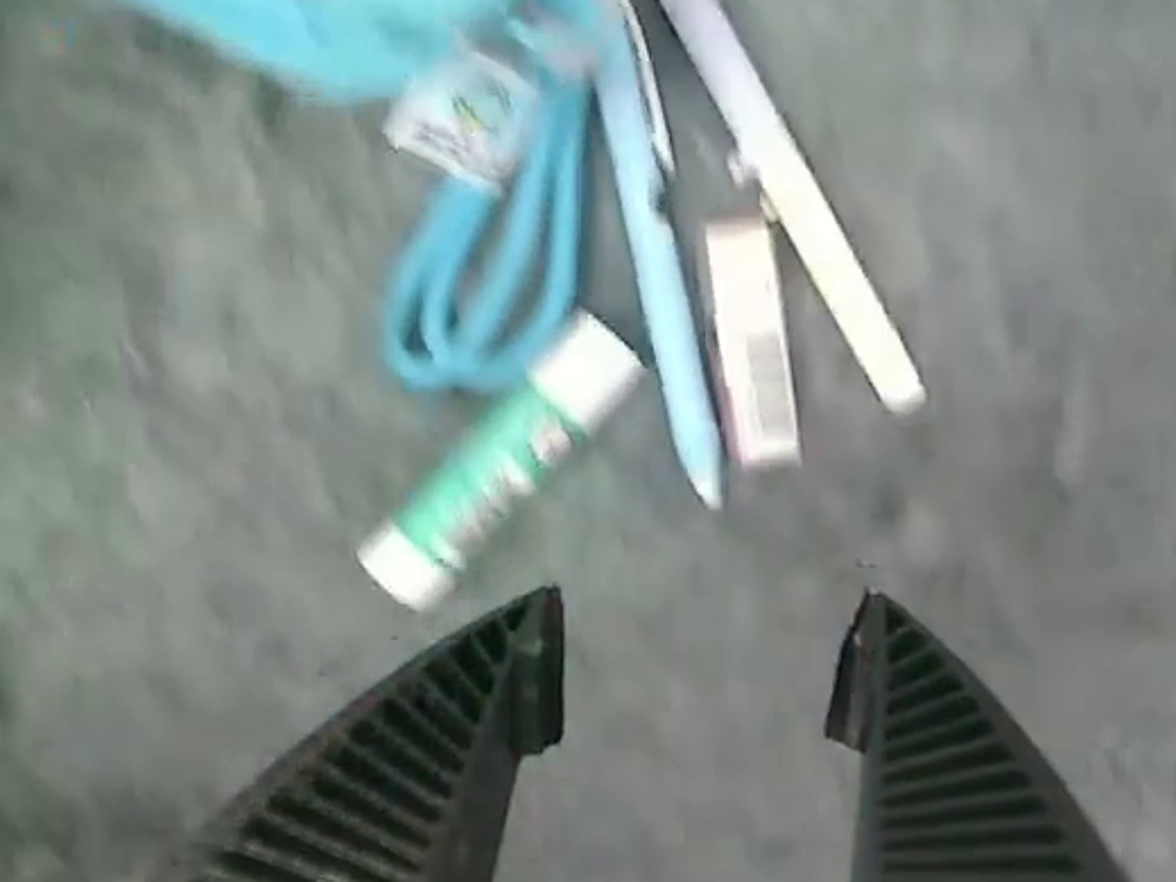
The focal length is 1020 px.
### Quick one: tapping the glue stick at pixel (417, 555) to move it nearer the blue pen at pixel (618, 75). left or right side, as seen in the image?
left

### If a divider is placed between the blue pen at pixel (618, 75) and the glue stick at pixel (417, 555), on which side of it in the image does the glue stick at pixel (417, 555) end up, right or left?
left

